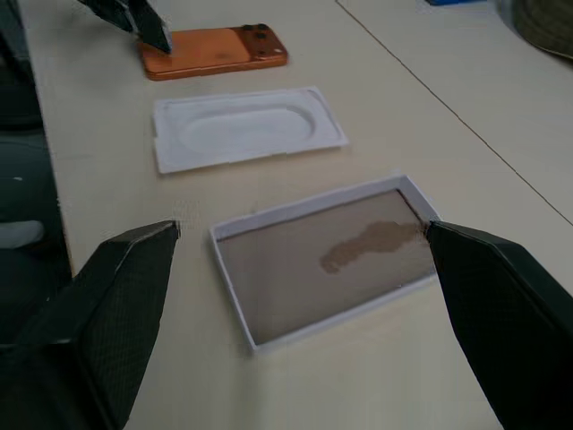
Quick sanity check: the point at (354, 206) more than 0.17 metres out from the camera? (Y/N) -> Y.
Along the optical axis, what's the offset from the point at (312, 386) to the point at (515, 163)? -> About 0.146 metres.
Quick one: depth of the point at (210, 236)? -> About 0.265 metres.
Looking at this photo, is the point at (529, 47) or the point at (455, 104) farther from where the picture was taken? -> The point at (529, 47).
How far is the point at (316, 284) from me, looking through this camera? -> About 0.248 metres.
